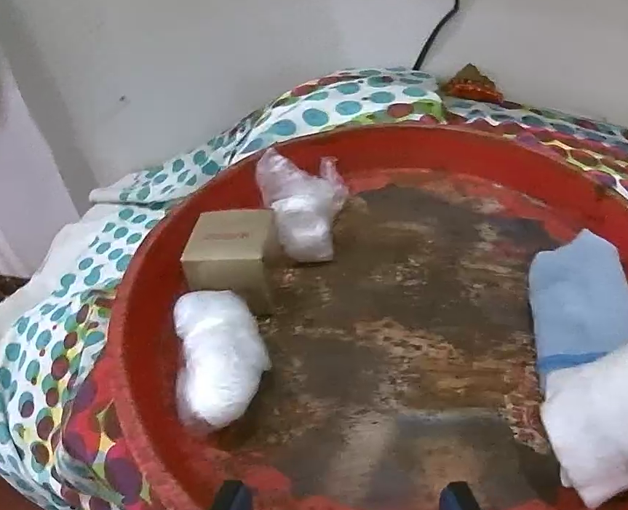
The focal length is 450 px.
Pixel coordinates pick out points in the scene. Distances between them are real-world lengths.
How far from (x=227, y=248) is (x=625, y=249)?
0.832ft

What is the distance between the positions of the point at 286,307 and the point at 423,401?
0.10 metres

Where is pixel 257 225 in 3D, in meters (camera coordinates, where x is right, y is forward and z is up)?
(-0.031, 0.243, 0.017)

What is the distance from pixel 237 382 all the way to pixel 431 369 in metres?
0.10

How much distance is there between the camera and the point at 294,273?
0.28 meters

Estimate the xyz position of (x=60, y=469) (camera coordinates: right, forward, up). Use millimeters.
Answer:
(-201, 276, -150)

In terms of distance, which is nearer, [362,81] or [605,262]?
[605,262]

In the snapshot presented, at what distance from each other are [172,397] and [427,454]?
0.415 ft

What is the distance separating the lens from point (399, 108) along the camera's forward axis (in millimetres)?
411

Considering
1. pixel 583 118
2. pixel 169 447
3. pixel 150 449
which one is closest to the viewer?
pixel 150 449

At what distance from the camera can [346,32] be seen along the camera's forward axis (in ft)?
1.62

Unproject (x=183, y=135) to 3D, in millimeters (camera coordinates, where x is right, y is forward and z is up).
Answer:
(-204, 678, 198)

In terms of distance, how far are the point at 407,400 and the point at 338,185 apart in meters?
0.17

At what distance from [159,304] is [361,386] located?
4.88 inches

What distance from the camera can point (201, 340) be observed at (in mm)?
194

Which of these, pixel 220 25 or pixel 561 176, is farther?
pixel 220 25

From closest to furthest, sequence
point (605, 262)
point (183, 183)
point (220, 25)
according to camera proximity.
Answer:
point (605, 262) → point (220, 25) → point (183, 183)

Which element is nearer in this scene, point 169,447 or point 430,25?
point 169,447

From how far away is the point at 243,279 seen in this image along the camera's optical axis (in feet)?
0.76

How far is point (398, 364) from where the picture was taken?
0.22 m

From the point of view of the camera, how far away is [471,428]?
7.30 inches

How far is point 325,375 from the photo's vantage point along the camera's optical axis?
21.8 cm

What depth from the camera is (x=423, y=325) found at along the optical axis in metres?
0.23
